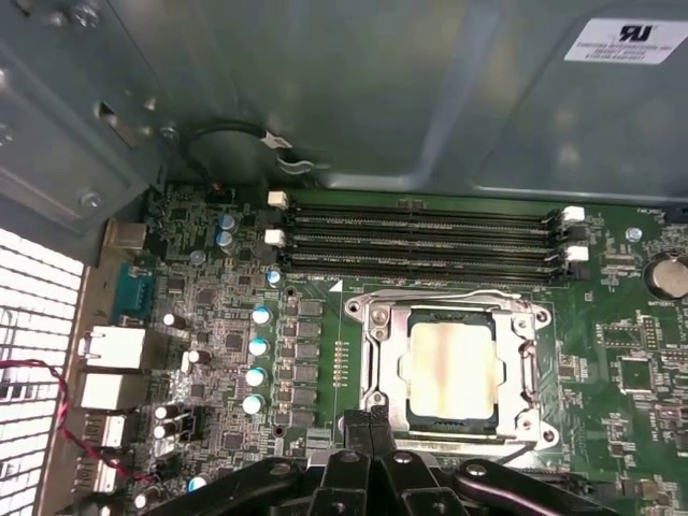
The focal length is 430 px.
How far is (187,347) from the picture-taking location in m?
0.208

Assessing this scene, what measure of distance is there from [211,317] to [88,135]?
102mm

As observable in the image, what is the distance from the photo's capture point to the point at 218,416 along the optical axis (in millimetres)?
200

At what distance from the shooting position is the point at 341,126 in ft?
0.583

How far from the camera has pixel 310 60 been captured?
0.460 feet

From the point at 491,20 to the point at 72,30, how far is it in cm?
11.9

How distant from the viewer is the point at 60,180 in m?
0.141

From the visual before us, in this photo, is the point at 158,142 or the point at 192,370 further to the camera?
the point at 192,370

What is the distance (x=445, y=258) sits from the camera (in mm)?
218

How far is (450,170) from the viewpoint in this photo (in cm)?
20.6

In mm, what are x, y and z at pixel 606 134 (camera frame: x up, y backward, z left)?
(51, -169, -106)

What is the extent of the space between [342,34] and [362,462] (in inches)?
4.80

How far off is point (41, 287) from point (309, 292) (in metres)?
0.112

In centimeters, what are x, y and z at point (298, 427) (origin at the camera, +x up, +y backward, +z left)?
(-7.7, -19.8, 2.0)

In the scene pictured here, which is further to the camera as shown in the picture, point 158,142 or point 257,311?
point 257,311

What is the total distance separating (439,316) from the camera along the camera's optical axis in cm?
21.0
